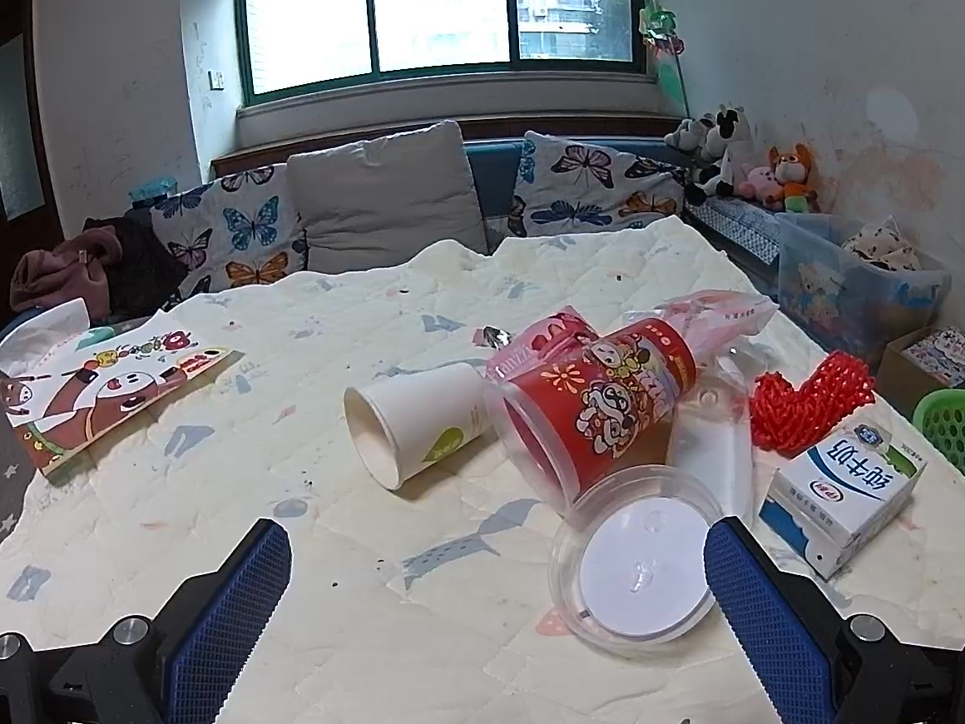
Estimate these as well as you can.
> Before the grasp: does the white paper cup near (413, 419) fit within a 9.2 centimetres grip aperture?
yes
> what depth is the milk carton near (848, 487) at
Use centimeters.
~23.7 centimetres
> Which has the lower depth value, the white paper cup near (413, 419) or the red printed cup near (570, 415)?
the red printed cup
